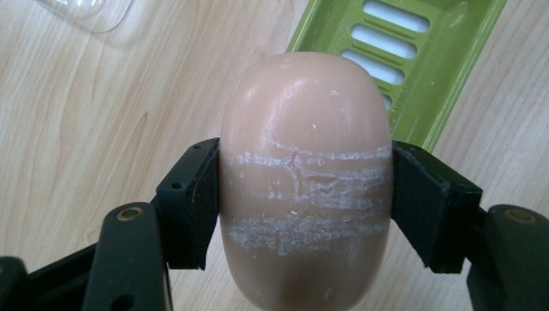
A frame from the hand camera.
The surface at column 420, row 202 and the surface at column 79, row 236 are 23.4 centimetres apart.
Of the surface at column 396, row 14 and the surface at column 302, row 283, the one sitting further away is the surface at column 396, row 14.
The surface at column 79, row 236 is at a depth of 20.9 centimetres.
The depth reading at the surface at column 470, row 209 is 6.6 centimetres.
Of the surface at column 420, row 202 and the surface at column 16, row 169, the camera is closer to the surface at column 420, row 202.
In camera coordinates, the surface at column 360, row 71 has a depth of 8.4 centimetres.
